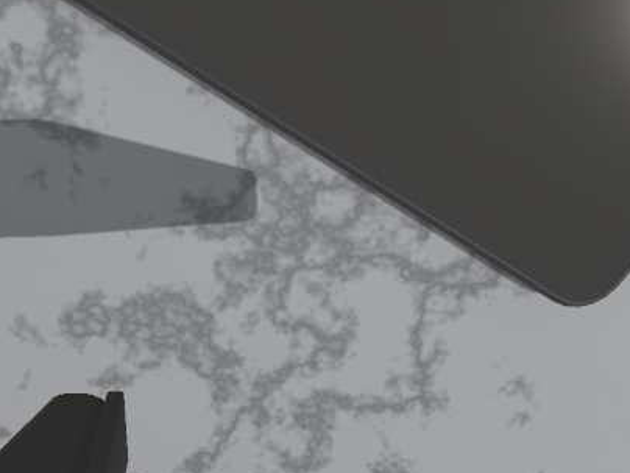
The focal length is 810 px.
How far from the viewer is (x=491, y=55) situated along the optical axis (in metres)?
0.165

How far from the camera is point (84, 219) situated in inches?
6.85

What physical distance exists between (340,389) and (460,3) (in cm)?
9.3

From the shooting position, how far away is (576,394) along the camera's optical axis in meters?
0.210

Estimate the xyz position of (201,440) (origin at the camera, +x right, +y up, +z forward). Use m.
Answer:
(-0.028, -0.051, 0.200)

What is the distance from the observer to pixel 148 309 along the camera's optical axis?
184 mm

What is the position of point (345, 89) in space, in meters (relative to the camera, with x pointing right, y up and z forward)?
(0.006, 0.029, 0.164)

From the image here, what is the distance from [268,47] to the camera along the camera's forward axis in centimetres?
15.8

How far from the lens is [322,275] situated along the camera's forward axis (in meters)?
0.187

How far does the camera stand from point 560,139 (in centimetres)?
17.4

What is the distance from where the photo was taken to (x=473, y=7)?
0.161 meters
